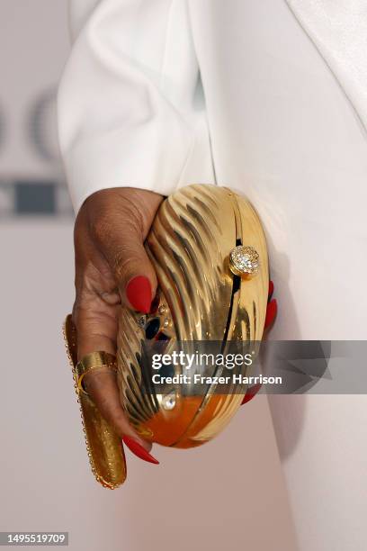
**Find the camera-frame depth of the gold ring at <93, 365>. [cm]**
66.9

